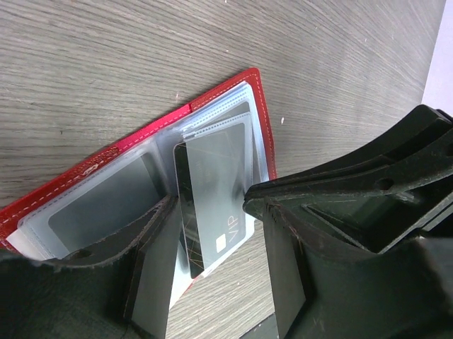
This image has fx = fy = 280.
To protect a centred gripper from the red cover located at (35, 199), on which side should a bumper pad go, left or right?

left

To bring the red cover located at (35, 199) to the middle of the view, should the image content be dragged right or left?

right

